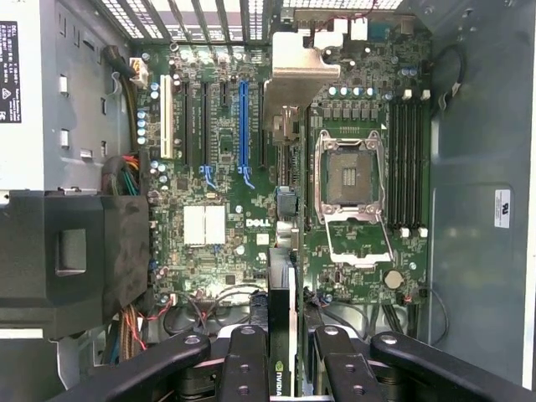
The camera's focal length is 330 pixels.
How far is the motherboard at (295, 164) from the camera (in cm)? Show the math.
True size ~ 30.3 cm
Opposite edges: (150, 164), (428, 165)
Size in pixels = sqrt((428 - 150)**2 + (165 - 164)**2) = 278 px
Depth = focal length * true size / size in pixels = 330 * 30.3 / 278 = 36.0 cm
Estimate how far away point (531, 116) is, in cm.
22.2
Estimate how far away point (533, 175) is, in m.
0.22
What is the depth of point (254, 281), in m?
0.36
